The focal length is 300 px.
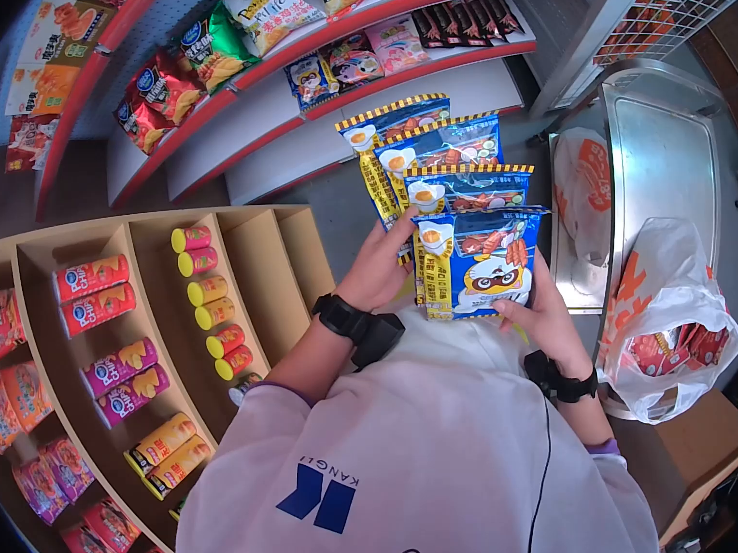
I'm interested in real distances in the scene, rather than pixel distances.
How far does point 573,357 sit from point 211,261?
87.3cm

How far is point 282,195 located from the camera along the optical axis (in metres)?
1.32

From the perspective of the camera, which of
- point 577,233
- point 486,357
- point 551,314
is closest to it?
point 551,314

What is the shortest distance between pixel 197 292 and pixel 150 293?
559 mm

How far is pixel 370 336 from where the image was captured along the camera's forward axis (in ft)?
1.07

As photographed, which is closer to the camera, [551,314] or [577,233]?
[551,314]

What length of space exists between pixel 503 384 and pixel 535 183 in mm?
1095

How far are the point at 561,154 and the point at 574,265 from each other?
40.1 cm

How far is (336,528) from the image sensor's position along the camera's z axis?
0.458 feet

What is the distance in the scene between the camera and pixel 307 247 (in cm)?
126.7

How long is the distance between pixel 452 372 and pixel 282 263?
935 mm

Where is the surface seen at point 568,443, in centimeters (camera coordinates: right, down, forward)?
(17.9, 15.6, 19.3)

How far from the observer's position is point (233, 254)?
1.08 m

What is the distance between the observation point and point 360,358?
1.106 feet

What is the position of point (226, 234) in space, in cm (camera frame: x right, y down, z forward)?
(-55.9, -16.2, 105.4)

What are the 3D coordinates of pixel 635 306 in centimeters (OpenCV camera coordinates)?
(50.4, 5.9, 39.0)

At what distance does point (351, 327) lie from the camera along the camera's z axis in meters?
0.34

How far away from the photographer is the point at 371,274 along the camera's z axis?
307 mm

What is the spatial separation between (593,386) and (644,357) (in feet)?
1.34

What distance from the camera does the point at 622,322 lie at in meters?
0.41

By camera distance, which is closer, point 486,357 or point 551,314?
point 551,314

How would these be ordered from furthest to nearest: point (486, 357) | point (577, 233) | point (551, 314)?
point (577, 233), point (486, 357), point (551, 314)
